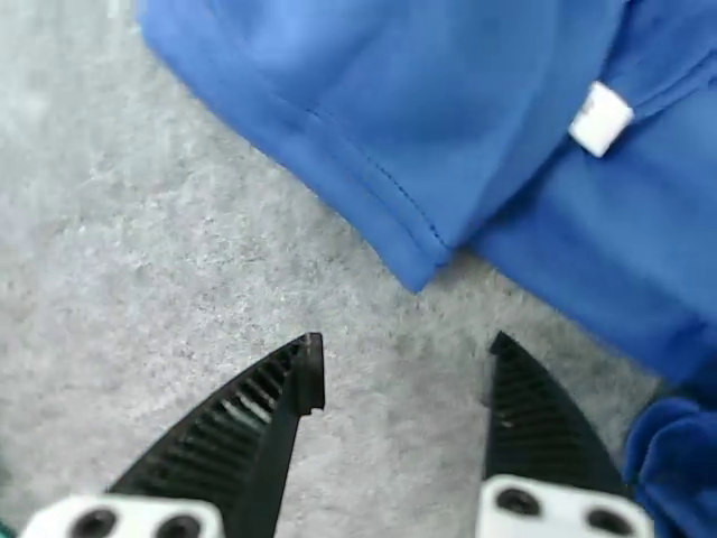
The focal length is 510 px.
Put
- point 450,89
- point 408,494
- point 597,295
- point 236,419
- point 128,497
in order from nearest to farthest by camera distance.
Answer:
point 128,497, point 236,419, point 450,89, point 597,295, point 408,494

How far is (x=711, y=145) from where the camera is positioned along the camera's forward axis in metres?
0.130

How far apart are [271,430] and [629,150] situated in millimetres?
115

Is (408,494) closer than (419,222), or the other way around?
(419,222)

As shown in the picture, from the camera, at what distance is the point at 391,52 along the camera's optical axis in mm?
119

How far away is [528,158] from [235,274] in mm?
91

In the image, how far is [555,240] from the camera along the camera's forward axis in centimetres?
14.5

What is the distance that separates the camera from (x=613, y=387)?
16.4 centimetres

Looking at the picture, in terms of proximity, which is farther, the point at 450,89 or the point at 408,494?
the point at 408,494

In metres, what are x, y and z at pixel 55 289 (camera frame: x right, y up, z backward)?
(-0.091, -0.008, -0.159)

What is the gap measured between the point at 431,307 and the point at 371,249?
0.087ft

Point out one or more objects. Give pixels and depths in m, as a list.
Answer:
- white tag (599, 119): 0.127 m

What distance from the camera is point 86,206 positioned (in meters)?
0.156

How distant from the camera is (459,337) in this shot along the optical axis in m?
0.162

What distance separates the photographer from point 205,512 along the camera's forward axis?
72mm

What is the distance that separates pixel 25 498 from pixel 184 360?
7.2 centimetres

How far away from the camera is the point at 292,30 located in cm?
12.2

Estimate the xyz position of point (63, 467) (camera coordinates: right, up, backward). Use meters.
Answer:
(-0.092, -0.066, -0.167)
